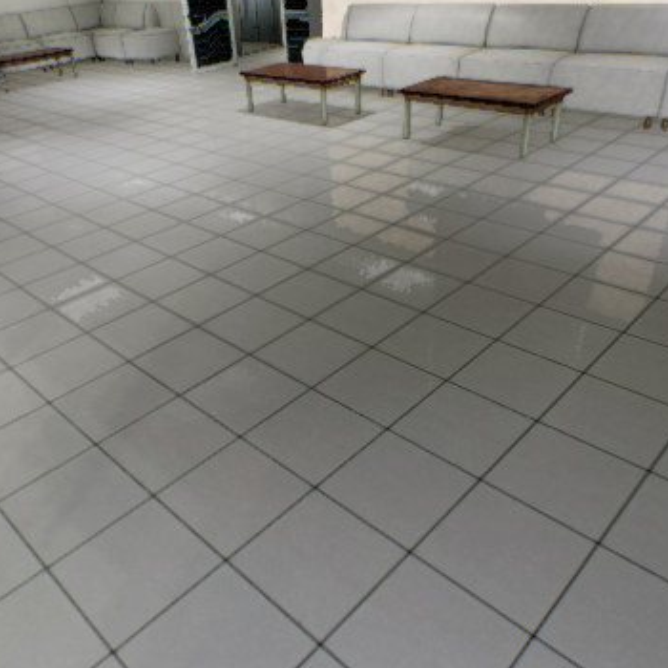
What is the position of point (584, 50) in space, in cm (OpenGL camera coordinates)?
(294, 335, -750)

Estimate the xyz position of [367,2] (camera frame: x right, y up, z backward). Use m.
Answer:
(0.48, 5.06, -9.50)

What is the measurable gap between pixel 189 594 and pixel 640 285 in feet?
10.9

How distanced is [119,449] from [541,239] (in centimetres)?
337

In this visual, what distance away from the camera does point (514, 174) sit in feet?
19.4

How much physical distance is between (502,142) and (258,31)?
33.3 ft

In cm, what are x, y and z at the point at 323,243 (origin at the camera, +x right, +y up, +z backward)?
(-10, 71, -479)

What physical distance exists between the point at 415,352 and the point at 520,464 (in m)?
0.96

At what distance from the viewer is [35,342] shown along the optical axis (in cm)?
371

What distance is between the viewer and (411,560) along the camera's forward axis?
2.31 meters

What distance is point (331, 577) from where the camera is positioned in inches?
88.7

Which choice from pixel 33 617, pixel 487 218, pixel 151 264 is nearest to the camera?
pixel 33 617

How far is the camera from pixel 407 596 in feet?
7.17

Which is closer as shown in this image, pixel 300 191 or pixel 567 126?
pixel 300 191

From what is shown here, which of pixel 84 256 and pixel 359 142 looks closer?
pixel 84 256

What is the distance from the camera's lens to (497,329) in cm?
365

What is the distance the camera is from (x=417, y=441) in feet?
9.38

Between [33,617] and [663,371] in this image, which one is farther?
[663,371]

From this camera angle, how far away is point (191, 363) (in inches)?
136

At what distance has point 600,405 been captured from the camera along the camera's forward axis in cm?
304

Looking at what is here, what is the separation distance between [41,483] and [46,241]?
3014 mm

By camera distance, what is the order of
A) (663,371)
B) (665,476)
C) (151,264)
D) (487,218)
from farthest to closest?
(487,218) → (151,264) → (663,371) → (665,476)

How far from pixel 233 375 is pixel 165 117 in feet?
21.7
